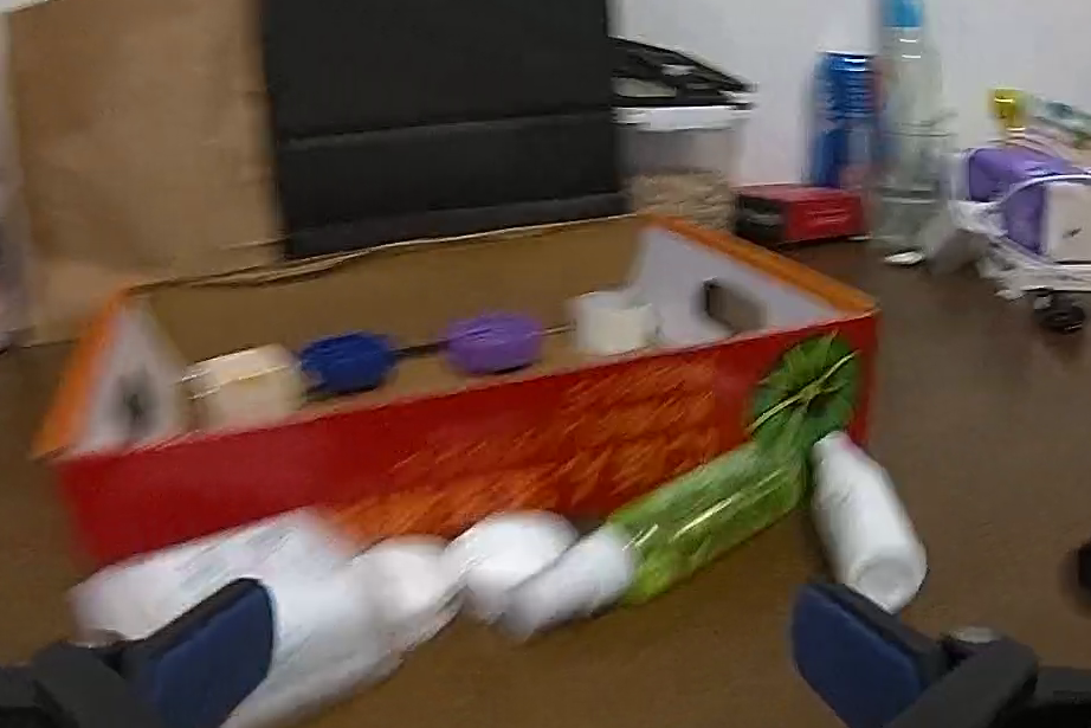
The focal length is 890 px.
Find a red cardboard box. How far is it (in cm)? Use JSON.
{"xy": [496, 457], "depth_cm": 31.4}
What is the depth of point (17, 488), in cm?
38.7
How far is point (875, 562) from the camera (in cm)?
27.0
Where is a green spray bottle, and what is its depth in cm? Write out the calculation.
Position in the image: (703, 516)
Opposite edges: (629, 504), (676, 583)
Apparent size = sqrt((676 - 629)**2 + (583 - 504)**2) = 92 px
Actual size ~ 3.2 cm
Depth = focal length * actual size / apparent size = 890 * 3.2 / 92 = 31.0 cm
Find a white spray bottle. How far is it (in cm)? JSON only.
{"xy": [869, 528], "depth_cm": 28.4}
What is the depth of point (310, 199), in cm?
59.6
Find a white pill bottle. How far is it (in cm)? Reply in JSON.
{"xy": [295, 599], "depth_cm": 23.6}
